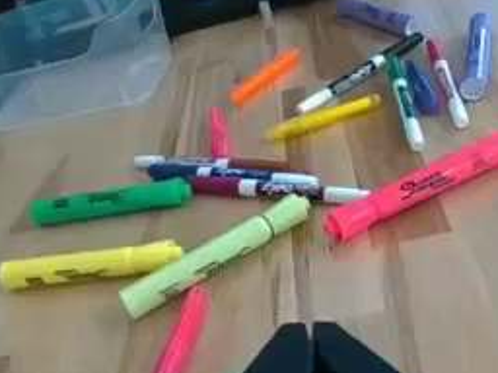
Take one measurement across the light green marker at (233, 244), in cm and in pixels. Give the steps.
Physical size ≈ 12.1 cm
Endpoints: (125, 306), (308, 203)
Apparent size = √((308 − 125)² + (306 − 203)²) = 210 px
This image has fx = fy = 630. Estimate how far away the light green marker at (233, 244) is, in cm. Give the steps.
Depth = focal length × physical size / apparent size = 630 × 12.1 / 210 = 36.3 cm
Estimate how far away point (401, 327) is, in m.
0.295
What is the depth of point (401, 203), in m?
0.354
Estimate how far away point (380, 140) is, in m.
0.430
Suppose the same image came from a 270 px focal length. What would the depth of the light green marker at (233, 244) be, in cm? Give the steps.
Depth = focal length × physical size / apparent size = 270 × 12.1 / 210 = 15.6 cm
